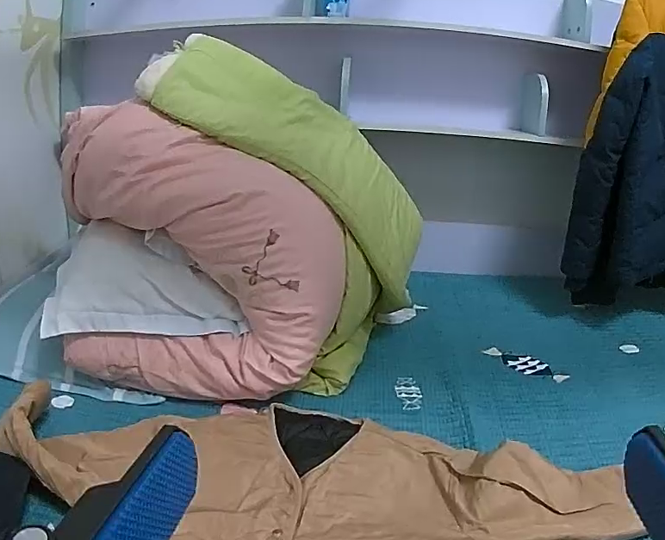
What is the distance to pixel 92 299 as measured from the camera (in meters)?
0.788

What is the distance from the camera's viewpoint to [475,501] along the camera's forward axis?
55.0 cm

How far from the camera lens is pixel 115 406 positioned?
0.781 m

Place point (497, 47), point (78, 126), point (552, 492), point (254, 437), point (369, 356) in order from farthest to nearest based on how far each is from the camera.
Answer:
1. point (497, 47)
2. point (369, 356)
3. point (78, 126)
4. point (254, 437)
5. point (552, 492)

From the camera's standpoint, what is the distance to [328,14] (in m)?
1.099

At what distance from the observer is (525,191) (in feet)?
4.248

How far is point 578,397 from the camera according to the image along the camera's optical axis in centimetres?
80.7

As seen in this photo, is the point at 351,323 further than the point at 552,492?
Yes

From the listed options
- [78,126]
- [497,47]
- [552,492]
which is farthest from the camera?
[497,47]

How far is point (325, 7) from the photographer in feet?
3.595

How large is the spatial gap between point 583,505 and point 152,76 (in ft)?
2.930

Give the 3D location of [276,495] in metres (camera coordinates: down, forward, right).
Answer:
(0.273, 0.604, -0.075)

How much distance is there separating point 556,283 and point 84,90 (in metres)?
1.353

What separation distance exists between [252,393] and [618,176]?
78.5cm

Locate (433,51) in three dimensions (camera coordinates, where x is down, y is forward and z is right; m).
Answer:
(-0.517, 1.159, 0.226)

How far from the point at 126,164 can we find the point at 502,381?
0.722m

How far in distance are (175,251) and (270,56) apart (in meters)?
0.594

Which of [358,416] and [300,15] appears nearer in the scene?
[358,416]

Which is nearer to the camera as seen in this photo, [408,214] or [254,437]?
[254,437]

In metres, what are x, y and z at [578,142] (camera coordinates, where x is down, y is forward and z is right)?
(-0.295, 1.084, 0.549)

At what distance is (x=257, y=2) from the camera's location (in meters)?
1.162

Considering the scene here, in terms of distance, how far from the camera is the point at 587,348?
3.196ft

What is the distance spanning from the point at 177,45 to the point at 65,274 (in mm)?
441
